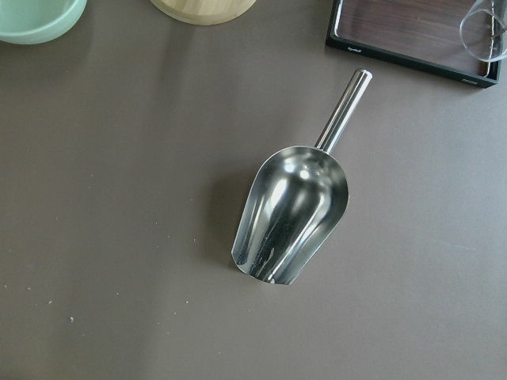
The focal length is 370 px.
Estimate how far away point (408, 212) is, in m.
0.418
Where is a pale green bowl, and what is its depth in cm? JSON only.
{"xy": [28, 21], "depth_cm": 37.9}
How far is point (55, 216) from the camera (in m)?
0.371
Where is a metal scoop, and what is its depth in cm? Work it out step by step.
Location: (298, 197)
Opposite edges: (271, 156), (347, 190)
Size in the image = sqrt((347 - 271)^2 + (190 - 156)^2) = 83 px
Physical size: about 8.3 cm
Depth = focal length * physical size / size in the image = 370 * 8.3 / 83 = 37.0 cm
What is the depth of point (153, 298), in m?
0.374
